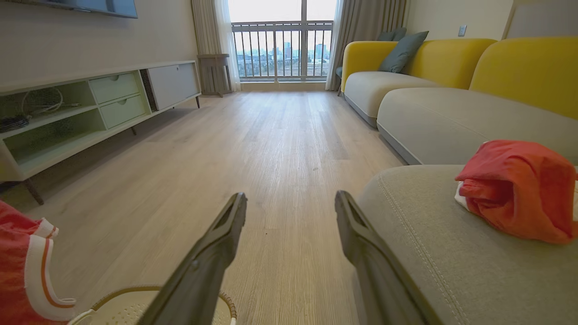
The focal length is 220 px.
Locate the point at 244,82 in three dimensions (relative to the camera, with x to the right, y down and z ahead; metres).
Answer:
(-0.760, -1.385, 3.848)

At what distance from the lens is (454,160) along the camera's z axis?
2.594ft

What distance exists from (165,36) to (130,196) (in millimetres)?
2276

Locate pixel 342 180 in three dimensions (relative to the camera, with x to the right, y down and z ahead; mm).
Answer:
(272, 92, 1128)

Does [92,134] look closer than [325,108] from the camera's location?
Yes

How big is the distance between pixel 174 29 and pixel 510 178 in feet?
11.263

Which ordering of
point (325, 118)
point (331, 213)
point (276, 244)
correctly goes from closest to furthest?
point (276, 244)
point (331, 213)
point (325, 118)

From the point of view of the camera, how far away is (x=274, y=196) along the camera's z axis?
103.1 cm

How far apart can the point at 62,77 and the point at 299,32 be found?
3443mm

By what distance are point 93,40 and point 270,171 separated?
1.710m

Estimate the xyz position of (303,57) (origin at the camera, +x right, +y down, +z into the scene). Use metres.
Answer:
(0.255, -1.823, 3.858)

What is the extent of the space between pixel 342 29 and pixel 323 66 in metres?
0.694

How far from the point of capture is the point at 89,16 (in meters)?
1.577

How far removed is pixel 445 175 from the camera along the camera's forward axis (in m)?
0.414

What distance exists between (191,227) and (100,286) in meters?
0.311

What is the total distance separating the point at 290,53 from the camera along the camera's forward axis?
3.850 m

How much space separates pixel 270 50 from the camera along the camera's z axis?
12.565ft

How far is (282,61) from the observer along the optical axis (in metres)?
3.888

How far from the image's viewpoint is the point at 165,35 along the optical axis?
2.542 m

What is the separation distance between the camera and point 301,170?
1.242 meters

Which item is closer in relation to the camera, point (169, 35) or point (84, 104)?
point (84, 104)

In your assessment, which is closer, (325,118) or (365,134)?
(365,134)

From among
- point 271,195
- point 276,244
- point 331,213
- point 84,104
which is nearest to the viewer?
point 276,244
